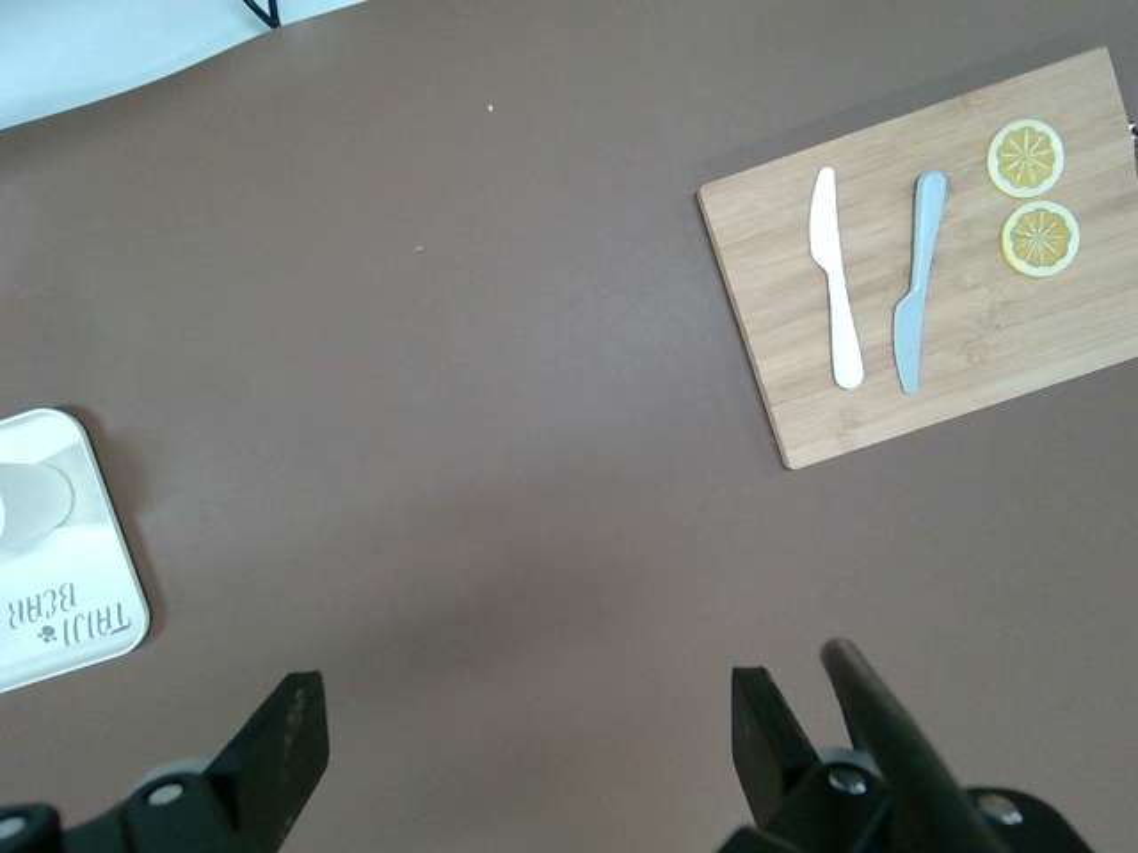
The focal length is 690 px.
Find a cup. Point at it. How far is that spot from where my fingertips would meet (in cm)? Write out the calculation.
Where the fingertips would meet: pixel (528, 679), depth ≈ 16.4 cm
Cup: pixel (38, 496), depth ≈ 56.0 cm
Ahead = object depth - fingertip depth = 56.0 - 16.4 = 39.6 cm
Right of the fingertips ≈ -42.9 cm
Down from the fingertips ≈ -0.4 cm
Total distance = √(ahead² + right² + down²) = √(39.6² + (-42.9)² + (-0.4)²) = 58.4 cm
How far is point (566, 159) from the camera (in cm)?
55.4
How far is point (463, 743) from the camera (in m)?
0.590
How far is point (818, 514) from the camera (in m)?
0.566
